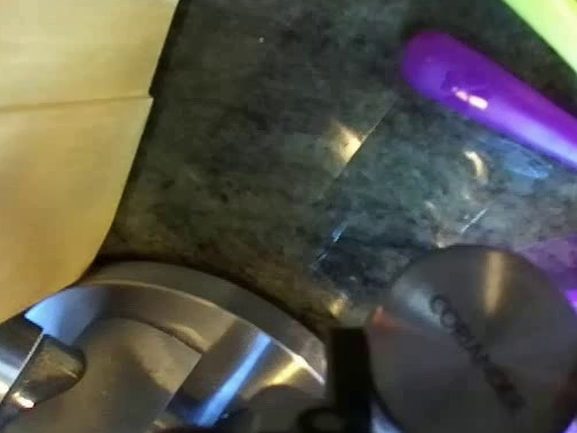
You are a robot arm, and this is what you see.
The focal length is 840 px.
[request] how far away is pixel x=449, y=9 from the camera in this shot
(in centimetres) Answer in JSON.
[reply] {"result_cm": 26.7}
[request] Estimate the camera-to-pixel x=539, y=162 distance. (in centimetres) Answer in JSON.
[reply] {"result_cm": 28.0}
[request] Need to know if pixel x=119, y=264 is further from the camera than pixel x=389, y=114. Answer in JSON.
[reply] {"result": true}
